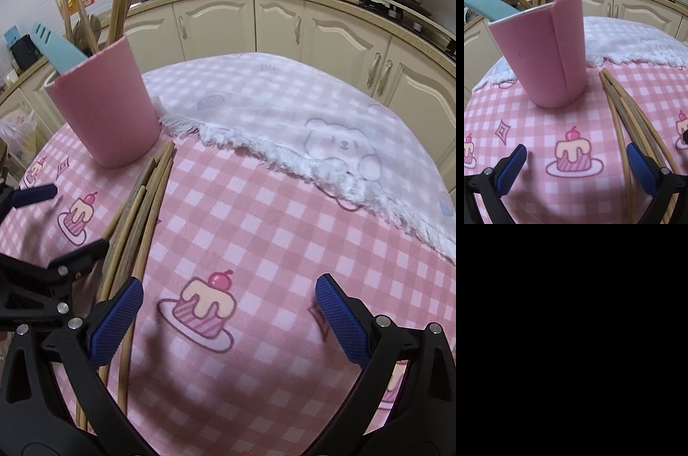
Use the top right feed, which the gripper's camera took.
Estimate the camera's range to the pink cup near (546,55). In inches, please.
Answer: Somewhere near 3.2 in.
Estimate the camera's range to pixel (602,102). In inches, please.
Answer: Somewhere near 5.5 in.
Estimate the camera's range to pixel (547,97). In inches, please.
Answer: Somewhere near 4.9 in.
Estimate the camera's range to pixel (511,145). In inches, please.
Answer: Somewhere near 4.9 in.
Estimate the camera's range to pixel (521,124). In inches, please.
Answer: Somewhere near 5.4 in.
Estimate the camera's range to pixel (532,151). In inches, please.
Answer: Somewhere near 4.7 in.
